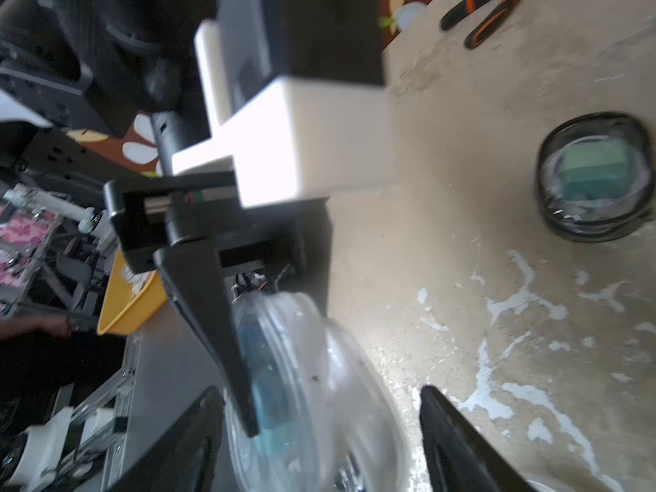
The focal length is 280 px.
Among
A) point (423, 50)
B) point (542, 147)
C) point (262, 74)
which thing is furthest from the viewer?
point (423, 50)

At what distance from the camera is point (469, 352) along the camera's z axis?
0.275 m

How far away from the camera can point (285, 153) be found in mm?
52

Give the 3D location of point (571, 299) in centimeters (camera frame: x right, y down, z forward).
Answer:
(20.9, 4.3, 24.5)

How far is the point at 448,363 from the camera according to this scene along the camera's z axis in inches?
11.08

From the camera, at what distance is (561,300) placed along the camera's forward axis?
0.250 metres

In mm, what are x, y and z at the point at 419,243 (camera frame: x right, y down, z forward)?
(113, -3, 349)

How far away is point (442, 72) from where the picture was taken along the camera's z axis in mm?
438

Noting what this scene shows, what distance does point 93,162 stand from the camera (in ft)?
1.046

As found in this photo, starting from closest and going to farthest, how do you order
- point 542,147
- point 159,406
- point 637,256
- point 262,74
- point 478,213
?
1. point 262,74
2. point 637,256
3. point 542,147
4. point 478,213
5. point 159,406

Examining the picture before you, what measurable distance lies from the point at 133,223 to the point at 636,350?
0.335m

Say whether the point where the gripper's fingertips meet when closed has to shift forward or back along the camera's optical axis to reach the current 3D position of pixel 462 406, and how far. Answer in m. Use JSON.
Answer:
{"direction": "forward", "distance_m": 0.167}

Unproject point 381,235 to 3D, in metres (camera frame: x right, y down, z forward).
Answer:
(0.074, -0.014, 0.388)

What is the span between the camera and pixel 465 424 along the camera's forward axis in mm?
75

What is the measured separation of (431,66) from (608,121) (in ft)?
0.925

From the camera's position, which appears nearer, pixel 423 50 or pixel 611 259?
pixel 611 259

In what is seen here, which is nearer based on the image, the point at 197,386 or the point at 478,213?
the point at 478,213

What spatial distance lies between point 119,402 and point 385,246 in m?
0.716

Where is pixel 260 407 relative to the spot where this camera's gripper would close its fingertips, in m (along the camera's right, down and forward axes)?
(-0.025, 0.010, 0.014)

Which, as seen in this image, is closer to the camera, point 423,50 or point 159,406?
point 423,50

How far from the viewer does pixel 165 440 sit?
0.068 metres

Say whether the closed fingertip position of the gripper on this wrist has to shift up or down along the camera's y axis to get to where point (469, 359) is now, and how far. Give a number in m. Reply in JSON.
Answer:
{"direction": "down", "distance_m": 0.052}

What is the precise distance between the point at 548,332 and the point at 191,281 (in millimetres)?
287

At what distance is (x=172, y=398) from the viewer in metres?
0.523

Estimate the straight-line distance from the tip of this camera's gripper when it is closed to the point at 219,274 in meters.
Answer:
0.058

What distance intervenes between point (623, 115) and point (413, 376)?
0.939ft

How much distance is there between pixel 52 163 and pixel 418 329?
0.441m
